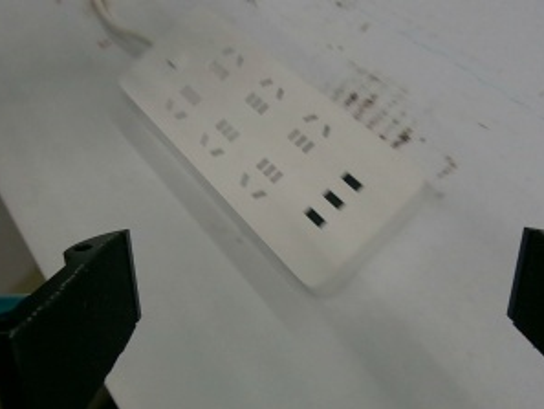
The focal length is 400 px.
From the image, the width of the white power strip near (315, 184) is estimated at 0.083 metres.
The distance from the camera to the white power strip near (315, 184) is 0.219 metres.
